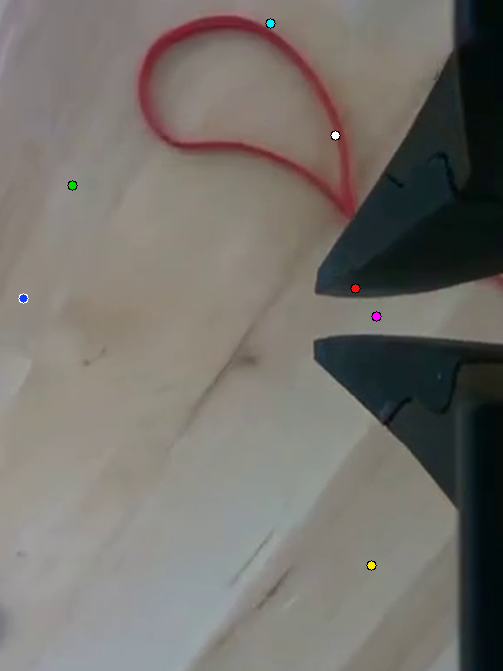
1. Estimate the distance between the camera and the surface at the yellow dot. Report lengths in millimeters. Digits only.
177
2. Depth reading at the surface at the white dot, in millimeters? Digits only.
142
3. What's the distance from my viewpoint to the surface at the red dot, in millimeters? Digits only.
99
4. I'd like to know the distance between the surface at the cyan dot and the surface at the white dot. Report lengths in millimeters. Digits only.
29
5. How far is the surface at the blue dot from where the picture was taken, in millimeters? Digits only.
150
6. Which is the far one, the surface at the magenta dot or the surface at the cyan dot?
surface at the magenta dot
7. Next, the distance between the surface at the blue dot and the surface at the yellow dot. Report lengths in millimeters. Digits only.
131
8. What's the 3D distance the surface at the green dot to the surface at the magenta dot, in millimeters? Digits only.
86
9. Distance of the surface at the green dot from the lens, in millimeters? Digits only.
143
